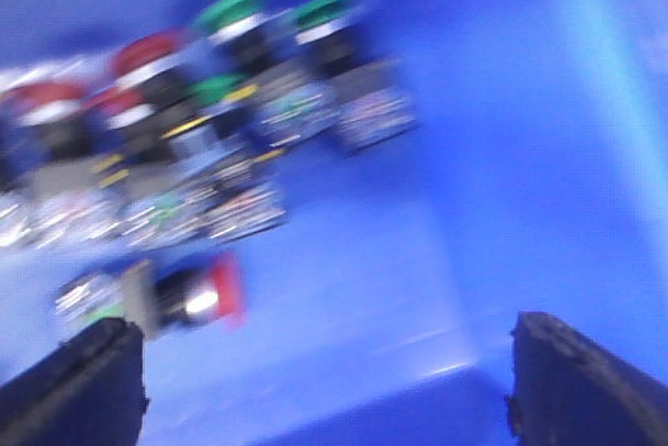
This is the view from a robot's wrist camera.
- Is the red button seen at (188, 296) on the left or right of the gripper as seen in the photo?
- Left
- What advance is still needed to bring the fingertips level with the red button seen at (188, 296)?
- 0.161 meters
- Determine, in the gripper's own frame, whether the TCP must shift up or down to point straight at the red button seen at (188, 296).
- Down
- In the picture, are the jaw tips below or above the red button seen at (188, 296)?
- Below
